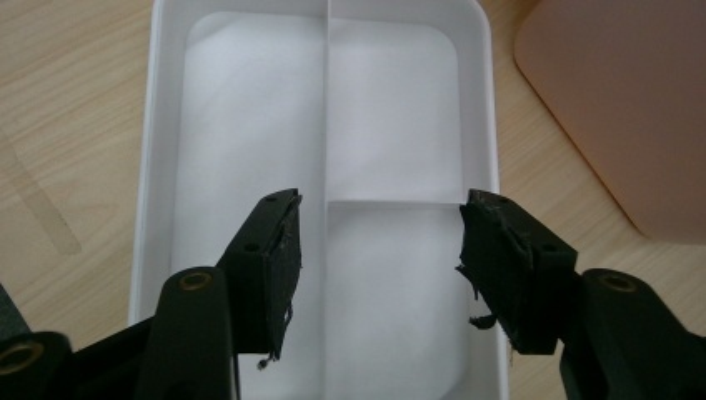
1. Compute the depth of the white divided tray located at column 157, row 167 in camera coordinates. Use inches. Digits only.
6.2
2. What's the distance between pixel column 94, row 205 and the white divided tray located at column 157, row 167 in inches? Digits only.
1.8
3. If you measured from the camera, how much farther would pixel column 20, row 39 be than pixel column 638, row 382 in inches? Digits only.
5.1
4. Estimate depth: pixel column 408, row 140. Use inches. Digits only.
7.6
